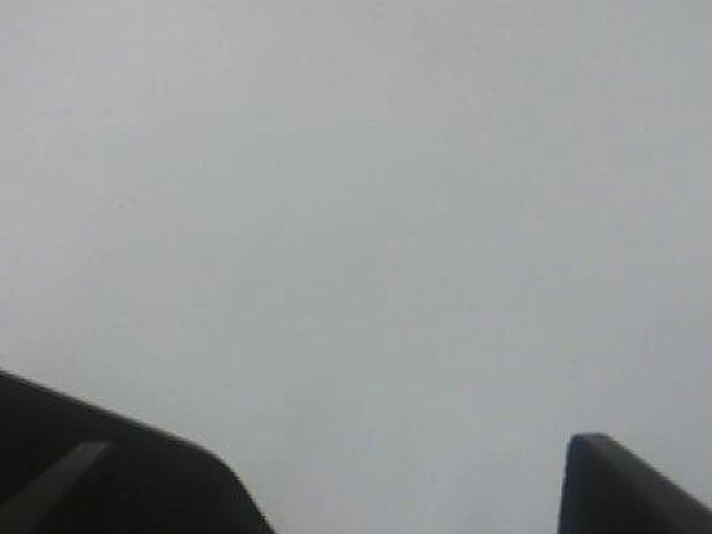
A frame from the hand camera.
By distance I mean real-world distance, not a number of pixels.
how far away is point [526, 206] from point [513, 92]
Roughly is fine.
6 centimetres.
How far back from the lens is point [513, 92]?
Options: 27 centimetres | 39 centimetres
39 centimetres
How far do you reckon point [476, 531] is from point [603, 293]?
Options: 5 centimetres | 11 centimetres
11 centimetres
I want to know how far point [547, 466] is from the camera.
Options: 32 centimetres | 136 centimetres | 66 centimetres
32 centimetres
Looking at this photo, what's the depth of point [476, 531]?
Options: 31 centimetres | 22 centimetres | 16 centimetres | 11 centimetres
31 centimetres
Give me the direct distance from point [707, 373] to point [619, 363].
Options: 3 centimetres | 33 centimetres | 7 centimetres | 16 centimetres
3 centimetres
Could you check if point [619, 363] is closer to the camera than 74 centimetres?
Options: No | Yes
Yes
